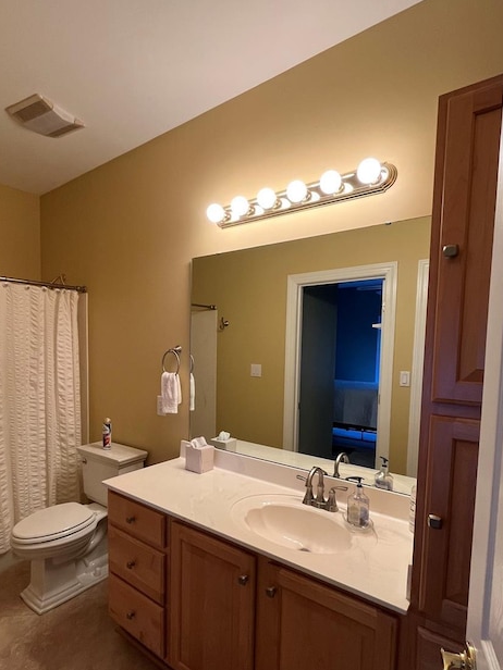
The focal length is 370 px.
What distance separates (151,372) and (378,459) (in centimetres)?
140

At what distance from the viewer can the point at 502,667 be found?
1.64ft

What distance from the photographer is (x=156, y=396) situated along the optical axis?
2243mm

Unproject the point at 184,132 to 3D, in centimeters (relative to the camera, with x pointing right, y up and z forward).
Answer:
(-38, 110, 218)

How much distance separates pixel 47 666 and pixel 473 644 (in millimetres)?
1825

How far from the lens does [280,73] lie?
1.84 meters

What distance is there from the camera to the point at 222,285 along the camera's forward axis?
77.7 inches

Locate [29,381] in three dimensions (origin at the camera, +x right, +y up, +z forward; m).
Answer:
(-1.50, -0.32, 2.38)

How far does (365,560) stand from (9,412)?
7.37 feet

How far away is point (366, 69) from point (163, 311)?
1455 millimetres

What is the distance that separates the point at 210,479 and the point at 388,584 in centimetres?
95

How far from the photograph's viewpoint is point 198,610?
1274 millimetres

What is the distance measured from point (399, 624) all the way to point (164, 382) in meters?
1.48

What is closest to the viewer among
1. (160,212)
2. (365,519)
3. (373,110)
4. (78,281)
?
(365,519)

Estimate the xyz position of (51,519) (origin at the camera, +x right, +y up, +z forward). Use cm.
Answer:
(-112, -104, 191)

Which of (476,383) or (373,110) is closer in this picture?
(476,383)

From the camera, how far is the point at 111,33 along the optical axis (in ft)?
5.23

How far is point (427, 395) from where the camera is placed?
0.93 m

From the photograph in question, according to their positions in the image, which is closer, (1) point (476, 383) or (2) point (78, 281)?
(1) point (476, 383)

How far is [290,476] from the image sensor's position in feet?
5.39

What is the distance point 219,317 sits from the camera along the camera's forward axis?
1981 mm

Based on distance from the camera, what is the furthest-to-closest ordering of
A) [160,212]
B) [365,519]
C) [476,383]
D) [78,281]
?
[78,281], [160,212], [365,519], [476,383]

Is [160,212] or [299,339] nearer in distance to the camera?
[299,339]
